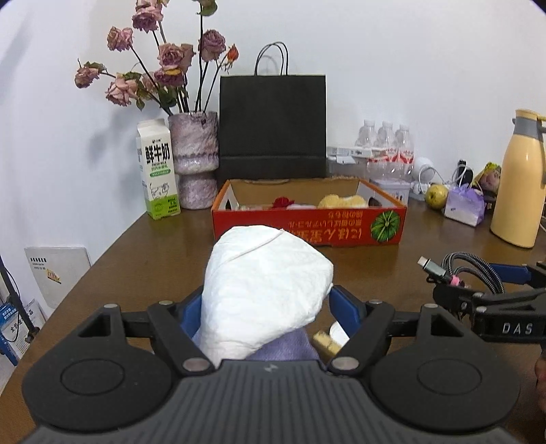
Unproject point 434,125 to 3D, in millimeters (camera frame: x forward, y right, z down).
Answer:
(671, 544, -340)

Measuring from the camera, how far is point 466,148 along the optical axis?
70.1 cm

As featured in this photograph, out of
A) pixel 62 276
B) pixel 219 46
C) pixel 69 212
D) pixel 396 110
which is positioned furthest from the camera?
pixel 62 276

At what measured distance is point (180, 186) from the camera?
616mm

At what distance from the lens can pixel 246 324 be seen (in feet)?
0.36

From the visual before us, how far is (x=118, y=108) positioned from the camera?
1.974 ft

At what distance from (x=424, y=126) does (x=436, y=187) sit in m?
0.24

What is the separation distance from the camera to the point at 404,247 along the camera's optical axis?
0.41 meters

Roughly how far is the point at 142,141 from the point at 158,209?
16.4cm

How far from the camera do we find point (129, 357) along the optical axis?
0.06 metres

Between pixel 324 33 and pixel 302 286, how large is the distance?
737mm

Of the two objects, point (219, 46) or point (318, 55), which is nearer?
point (219, 46)

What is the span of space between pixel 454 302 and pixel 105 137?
87.6 centimetres

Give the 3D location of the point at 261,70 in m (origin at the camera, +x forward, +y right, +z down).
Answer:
(0.601, -0.027, -0.428)

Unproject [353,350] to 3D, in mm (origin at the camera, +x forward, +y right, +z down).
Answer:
(66, 24, 36)

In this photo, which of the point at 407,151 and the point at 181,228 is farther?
the point at 407,151

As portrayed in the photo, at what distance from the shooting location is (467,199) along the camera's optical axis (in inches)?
19.33

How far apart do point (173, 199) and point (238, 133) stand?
0.22 m

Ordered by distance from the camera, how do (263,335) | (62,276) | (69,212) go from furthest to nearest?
(62,276) → (69,212) → (263,335)

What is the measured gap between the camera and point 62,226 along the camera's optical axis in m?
0.72

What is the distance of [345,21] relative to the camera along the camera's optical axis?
543mm

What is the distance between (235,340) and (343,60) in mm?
754

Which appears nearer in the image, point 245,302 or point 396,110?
point 245,302
